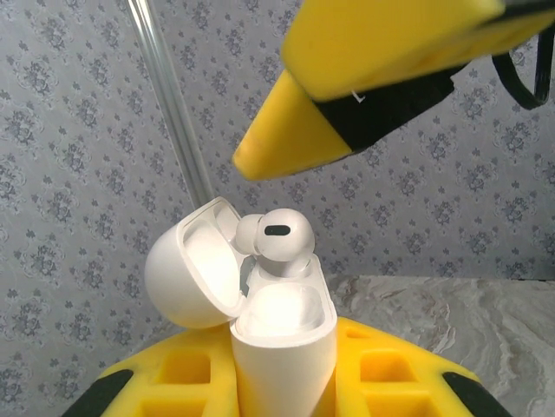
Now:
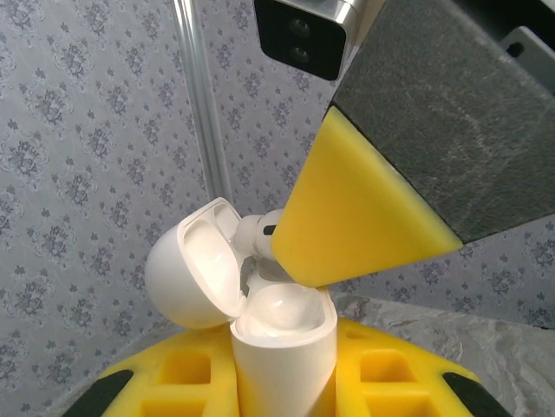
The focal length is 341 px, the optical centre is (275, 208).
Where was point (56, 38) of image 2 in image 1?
[16, 57]
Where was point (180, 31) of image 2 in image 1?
[141, 37]
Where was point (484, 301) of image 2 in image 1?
[465, 263]
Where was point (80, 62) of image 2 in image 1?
[44, 80]
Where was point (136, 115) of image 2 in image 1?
[108, 126]
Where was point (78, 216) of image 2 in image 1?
[63, 233]
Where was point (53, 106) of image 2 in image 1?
[23, 126]
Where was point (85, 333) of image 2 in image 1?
[86, 346]
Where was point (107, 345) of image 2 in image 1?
[110, 355]
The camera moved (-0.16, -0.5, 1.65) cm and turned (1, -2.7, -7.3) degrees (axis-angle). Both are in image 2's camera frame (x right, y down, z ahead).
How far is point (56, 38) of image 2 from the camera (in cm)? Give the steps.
Match in image 1: (16, 57)
Lens distortion: small
Without the rotation = (16, 57) rotated by (-1, 2.7, 7.3) degrees = (62, 39)
Shift in x = 62 − 56 = 6 px, too small to triangulate
Depth by eye ≈ 50.1 cm
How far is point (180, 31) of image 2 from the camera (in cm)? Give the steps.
Match in image 1: (141, 37)
Lens distortion: small
Without the rotation = (141, 37) rotated by (-1, 2.7, 7.3) degrees = (182, 33)
Shift in x = 182 − 180 = 2 px, too small to triangulate
Depth by eye ≈ 69.9 cm
